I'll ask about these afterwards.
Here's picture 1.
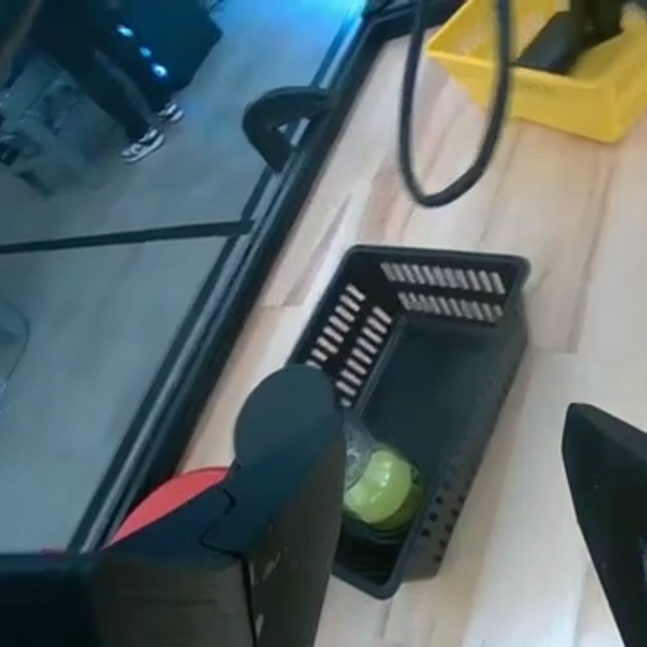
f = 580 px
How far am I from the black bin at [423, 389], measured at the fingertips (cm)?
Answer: 21 cm
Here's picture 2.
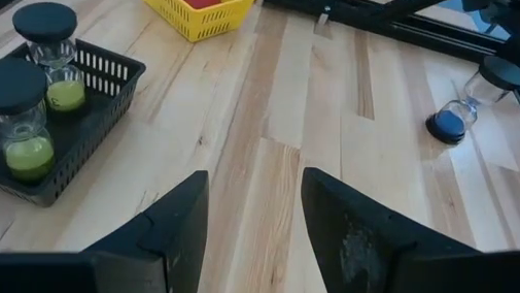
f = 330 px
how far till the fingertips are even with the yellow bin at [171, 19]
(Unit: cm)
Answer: 37 cm
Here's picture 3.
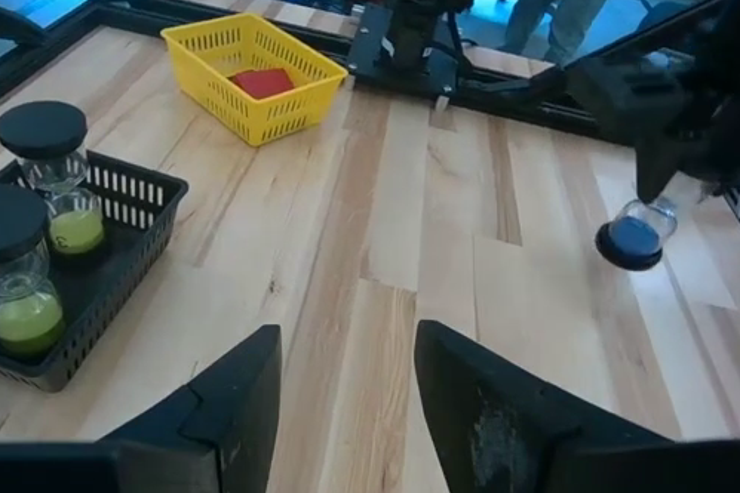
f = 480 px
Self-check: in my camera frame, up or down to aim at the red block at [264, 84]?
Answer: Up
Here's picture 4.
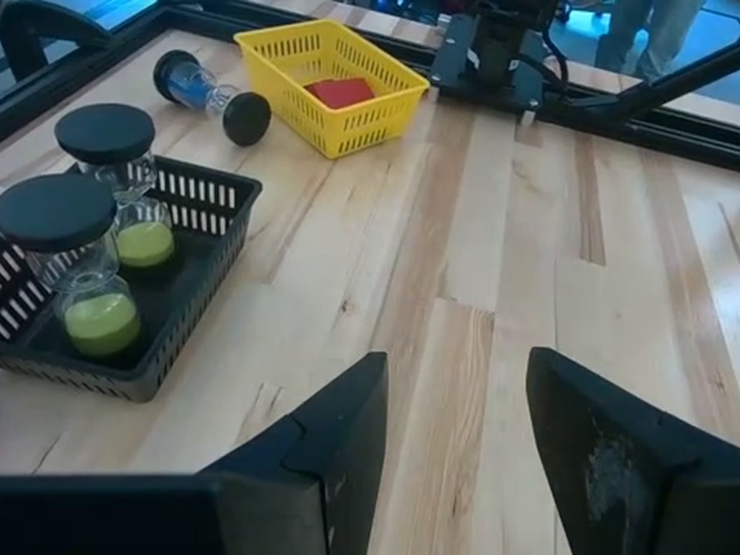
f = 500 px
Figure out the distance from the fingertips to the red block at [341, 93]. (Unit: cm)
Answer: 42 cm
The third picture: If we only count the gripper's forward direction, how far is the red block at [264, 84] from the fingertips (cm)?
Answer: 41 cm
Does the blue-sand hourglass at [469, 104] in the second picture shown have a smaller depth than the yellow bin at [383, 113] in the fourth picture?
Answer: Yes
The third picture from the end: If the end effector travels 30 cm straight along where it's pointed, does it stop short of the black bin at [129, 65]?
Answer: No
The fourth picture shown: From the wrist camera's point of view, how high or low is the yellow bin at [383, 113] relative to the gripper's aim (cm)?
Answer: 5 cm up
